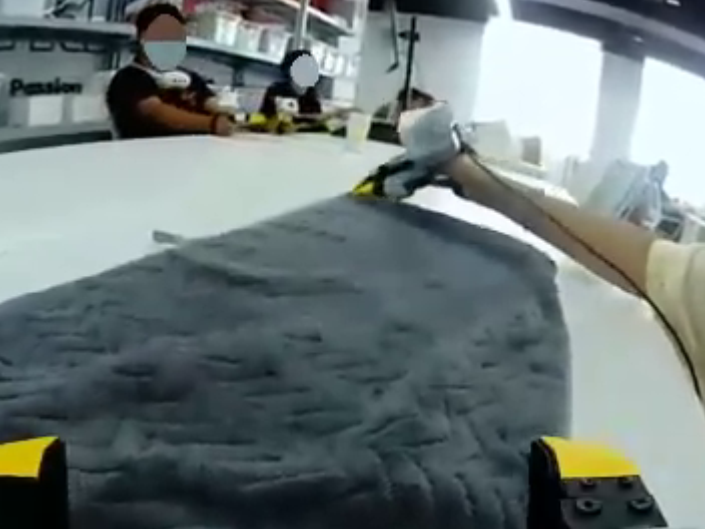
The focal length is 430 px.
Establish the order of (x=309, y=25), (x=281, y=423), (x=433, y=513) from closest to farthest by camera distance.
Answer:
(x=433, y=513)
(x=281, y=423)
(x=309, y=25)

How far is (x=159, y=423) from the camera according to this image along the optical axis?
0.499ft

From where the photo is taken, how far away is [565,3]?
3.90 metres

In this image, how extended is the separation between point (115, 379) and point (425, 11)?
242.56 inches

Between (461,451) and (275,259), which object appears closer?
(461,451)

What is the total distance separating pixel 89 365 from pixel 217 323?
81 millimetres

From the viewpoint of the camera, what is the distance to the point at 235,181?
659 mm

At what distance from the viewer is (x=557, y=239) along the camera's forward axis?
487mm

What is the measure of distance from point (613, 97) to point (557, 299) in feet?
18.60

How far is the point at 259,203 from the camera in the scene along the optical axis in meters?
0.54

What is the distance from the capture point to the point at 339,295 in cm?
30.4

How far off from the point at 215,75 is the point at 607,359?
3876 millimetres

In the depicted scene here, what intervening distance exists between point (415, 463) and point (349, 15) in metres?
5.24

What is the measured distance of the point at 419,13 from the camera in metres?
5.13

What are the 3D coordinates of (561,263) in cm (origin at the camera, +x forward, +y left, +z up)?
(52.8, -28.6, 0.1)

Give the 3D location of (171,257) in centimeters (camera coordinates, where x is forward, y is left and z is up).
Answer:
(32.1, 14.6, 0.6)

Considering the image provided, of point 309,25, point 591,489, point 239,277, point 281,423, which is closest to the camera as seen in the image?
point 591,489

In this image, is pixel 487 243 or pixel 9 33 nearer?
pixel 487 243

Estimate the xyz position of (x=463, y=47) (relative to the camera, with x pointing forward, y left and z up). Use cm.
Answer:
(516.3, -161.1, 294.7)

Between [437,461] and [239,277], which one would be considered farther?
[239,277]

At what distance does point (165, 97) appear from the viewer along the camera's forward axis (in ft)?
4.91

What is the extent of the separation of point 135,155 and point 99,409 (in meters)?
0.80

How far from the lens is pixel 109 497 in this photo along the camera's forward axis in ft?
0.37
